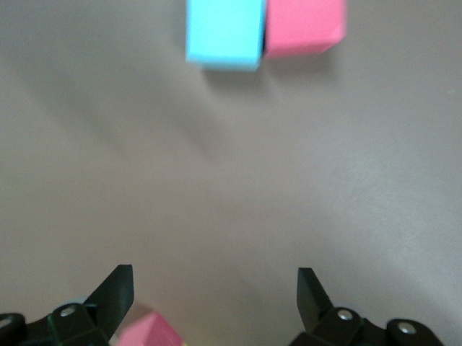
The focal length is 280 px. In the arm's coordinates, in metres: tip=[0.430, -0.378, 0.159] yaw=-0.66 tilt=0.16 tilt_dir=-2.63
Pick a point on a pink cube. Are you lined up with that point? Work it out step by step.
Pink cube: at (302, 27)
Spot straight below the gripper: (233, 195)
Gap right in the picture ≈ 0.062 m
Gap up in the picture ≈ 0.160 m
Picture right, in the arm's axes = (cos(yaw), sin(yaw)) = (cos(-0.66), sin(-0.66)) = (0.790, -0.613)
Picture up, in the arm's axes = (-sin(yaw), cos(yaw)) = (0.613, 0.790)
Move = gap right × picture right + gap up × picture up = 0.062 × (0.790, -0.613) + 0.160 × (0.613, 0.790) = (0.147, 0.088) m
Target = tip + move = (0.430, -0.378) + (0.147, 0.088) = (0.577, -0.290) m
Distance to move = √(0.147² + 0.088²) = 0.171 m
Lined up (within 0.02 m)? 0.171 ≥ 0.02, so no
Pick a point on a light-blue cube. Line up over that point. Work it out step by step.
Light-blue cube: at (225, 29)
Spot straight below the gripper: (233, 195)
Gap right in the picture ≈ 0.000 m
Gap up in the picture ≈ 0.161 m
Picture right, in the arm's axes = (cos(yaw), sin(yaw)) = (cos(-0.66), sin(-0.66)) = (0.790, -0.613)
Picture up, in the arm's axes = (-sin(yaw), cos(yaw)) = (0.613, 0.790)
Move = gap right × picture right + gap up × picture up = 0.000 × (0.790, -0.613) + 0.161 × (0.613, 0.790) = (0.099, 0.127) m
Target = tip + move = (0.430, -0.378) + (0.099, 0.127) = (0.529, -0.251) m
Distance to move = √(0.099² + 0.127²) = 0.161 m
Lined up before moving (within 0.02 m)? 0.161 ≥ 0.02, so no
